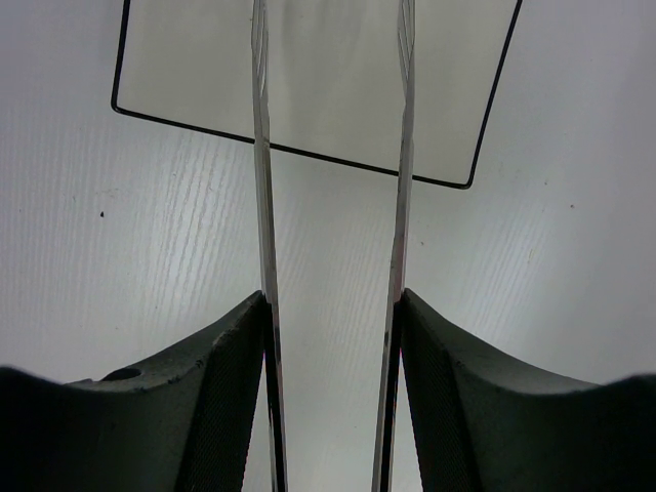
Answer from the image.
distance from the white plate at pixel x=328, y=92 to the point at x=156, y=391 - 218 millimetres
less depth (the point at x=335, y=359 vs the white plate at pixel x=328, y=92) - The white plate at pixel x=328, y=92
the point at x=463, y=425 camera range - 72 millimetres
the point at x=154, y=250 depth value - 262 millimetres
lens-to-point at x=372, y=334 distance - 299 millimetres
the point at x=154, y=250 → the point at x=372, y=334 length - 163 millimetres
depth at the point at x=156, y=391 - 61 millimetres
